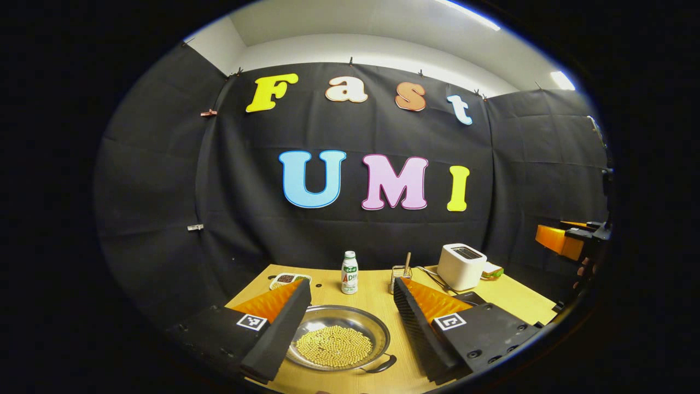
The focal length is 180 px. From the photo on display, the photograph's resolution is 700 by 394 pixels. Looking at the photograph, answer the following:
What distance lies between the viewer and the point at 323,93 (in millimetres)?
787

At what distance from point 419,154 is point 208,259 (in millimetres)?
1407

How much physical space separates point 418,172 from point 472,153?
424mm

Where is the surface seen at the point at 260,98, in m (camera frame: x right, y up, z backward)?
(-0.527, 0.681, -0.763)

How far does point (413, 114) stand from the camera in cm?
80.9

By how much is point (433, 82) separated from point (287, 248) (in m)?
1.455

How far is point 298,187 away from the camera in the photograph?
810 millimetres

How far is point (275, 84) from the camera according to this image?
776 millimetres

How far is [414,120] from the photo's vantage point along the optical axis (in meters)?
0.811

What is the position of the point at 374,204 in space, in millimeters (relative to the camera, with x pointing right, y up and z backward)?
(115, -23, -823)

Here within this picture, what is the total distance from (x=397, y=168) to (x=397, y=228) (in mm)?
337

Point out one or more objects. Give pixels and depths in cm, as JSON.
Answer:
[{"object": "counter", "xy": [377, 295], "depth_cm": 58.1}]

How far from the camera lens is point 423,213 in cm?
83.6

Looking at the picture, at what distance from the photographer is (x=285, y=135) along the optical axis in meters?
0.792

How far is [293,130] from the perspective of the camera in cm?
79.3
